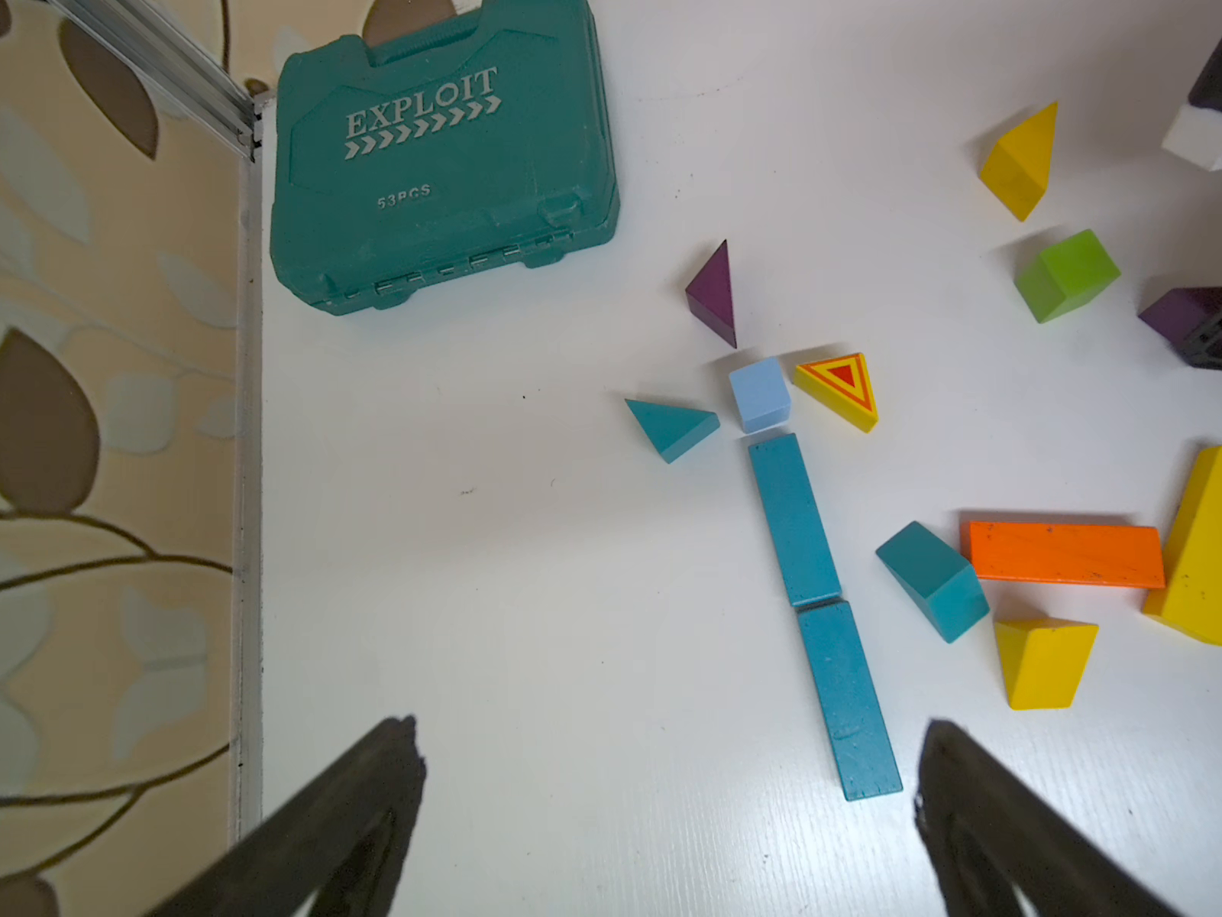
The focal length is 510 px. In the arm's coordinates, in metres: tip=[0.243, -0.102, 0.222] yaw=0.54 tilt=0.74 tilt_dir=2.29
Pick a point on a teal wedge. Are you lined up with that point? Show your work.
Teal wedge: at (671, 424)
Where the gripper would land if it went straight down: (727, 646)
Error right in the picture ≈ -0.028 m
Error up in the picture ≈ 0.119 m
Picture right, in the arm's axes = (cos(yaw), sin(yaw)) = (cos(0.54), sin(0.54)) = (0.858, 0.514)
Picture up, in the arm's axes = (-sin(yaw), cos(yaw)) = (-0.514, 0.858)
Move = error right × picture right + error up × picture up = -0.028 × (0.858, 0.514) + 0.119 × (-0.514, 0.858) = (-0.085, 0.088) m
Target = tip + move = (0.243, -0.102) + (-0.085, 0.088) = (0.158, -0.014) m
Length of the move = √((-0.085)² + 0.088²) = 0.122 m
Lined up (within 0.02 m)? 0.122 ≥ 0.02, so no
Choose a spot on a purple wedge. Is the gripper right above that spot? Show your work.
Purple wedge: at (715, 293)
Where the gripper would land if it went straight down: (727, 646)
Error right in the picture ≈ 0.000 m
Error up in the picture ≈ 0.196 m
Picture right, in the arm's axes = (cos(yaw), sin(yaw)) = (cos(0.54), sin(0.54)) = (0.858, 0.514)
Picture up, in the arm's axes = (-sin(yaw), cos(yaw)) = (-0.514, 0.858)
Move = error right × picture right + error up × picture up = 0.000 × (0.858, 0.514) + 0.196 × (-0.514, 0.858) = (-0.101, 0.168) m
Target = tip + move = (0.243, -0.102) + (-0.101, 0.168) = (0.142, 0.066) m
Length of the move = √((-0.101)² + 0.168²) = 0.196 m
Lined up (within 0.02 m)? 0.196 ≥ 0.02, so no
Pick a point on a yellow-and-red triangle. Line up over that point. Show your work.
Yellow-and-red triangle: at (846, 384)
Where the gripper would land if it went straight down: (727, 646)
Error right in the picture ≈ 0.073 m
Error up in the picture ≈ 0.135 m
Picture right, in the arm's axes = (cos(yaw), sin(yaw)) = (cos(0.54), sin(0.54)) = (0.858, 0.514)
Picture up, in the arm's axes = (-sin(yaw), cos(yaw)) = (-0.514, 0.858)
Move = error right × picture right + error up × picture up = 0.073 × (0.858, 0.514) + 0.135 × (-0.514, 0.858) = (-0.007, 0.153) m
Target = tip + move = (0.243, -0.102) + (-0.007, 0.153) = (0.236, 0.051) m
Length of the move = √((-0.007)² + 0.153²) = 0.153 m
Lined up before the move (within 0.02 m)? 0.153 ≥ 0.02, so no
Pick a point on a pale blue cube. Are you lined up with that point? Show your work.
Pale blue cube: at (760, 393)
Where the gripper would land if it went straight down: (727, 646)
Error right in the picture ≈ 0.024 m
Error up in the picture ≈ 0.132 m
Picture right, in the arm's axes = (cos(yaw), sin(yaw)) = (cos(0.54), sin(0.54)) = (0.858, 0.514)
Picture up, in the arm's axes = (-sin(yaw), cos(yaw)) = (-0.514, 0.858)
Move = error right × picture right + error up × picture up = 0.024 × (0.858, 0.514) + 0.132 × (-0.514, 0.858) = (-0.047, 0.126) m
Target = tip + move = (0.243, -0.102) + (-0.047, 0.126) = (0.196, 0.024) m
Length of the move = √((-0.047)² + 0.126²) = 0.134 m
Lined up (within 0.02 m)? 0.134 ≥ 0.02, so no
